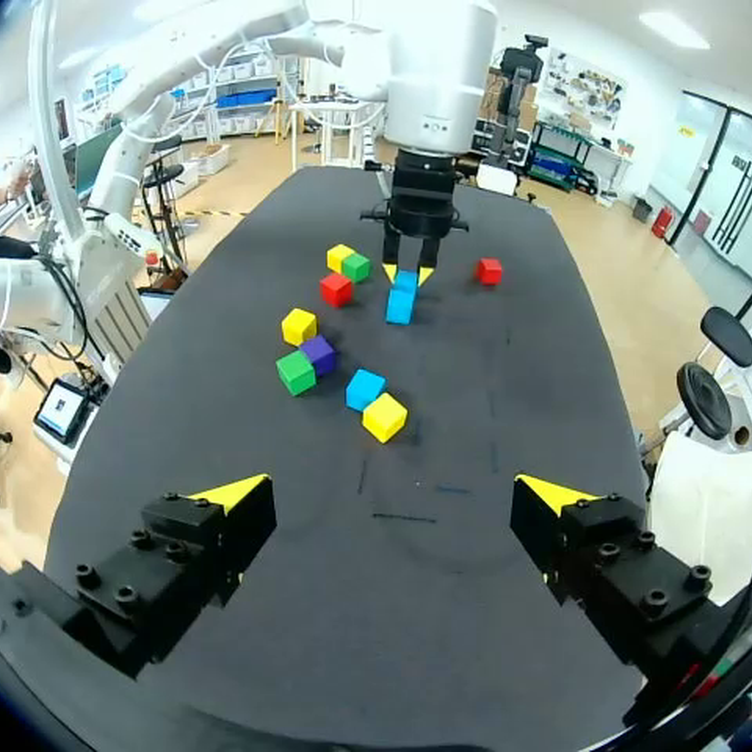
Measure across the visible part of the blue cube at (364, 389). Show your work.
Actual size ≈ 4.0 cm
Opposite edges: (354, 408), (374, 374)
Apparent size = √((374 - 354)² + (408 - 374)²) = 39 px
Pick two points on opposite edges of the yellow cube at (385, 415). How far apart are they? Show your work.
Actual size ≈ 3.9 cm
Opposite edges: (370, 431), (399, 402)
Apparent size = √((399 - 370)² + (431 - 402)²) = 41 px
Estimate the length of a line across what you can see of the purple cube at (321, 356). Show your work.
Actual size ≈ 4.3 cm
Opposite edges: (310, 338), (331, 372)
Apparent size = √((331 - 310)² + (372 - 338)²) = 40 px
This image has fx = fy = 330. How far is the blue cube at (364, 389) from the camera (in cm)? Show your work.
Distance from the camera = focal length · actual size / apparent size = 330 · 4.0 / 39 = 33.8 cm
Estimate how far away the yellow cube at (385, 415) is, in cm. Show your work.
Distance from the camera = focal length · actual size / apparent size = 330 · 3.9 / 41 = 31.4 cm
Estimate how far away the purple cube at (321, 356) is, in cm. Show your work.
Distance from the camera = focal length · actual size / apparent size = 330 · 4.3 / 40 = 35.5 cm
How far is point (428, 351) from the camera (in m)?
0.40
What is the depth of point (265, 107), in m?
3.12
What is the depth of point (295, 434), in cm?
31.4
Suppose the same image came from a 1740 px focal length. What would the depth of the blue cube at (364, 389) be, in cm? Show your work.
Distance from the camera = focal length · actual size / apparent size = 1740 · 4.0 / 39 = 178.5 cm
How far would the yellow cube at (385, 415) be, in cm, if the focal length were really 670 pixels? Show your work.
Distance from the camera = focal length · actual size / apparent size = 670 · 3.9 / 41 = 63.7 cm
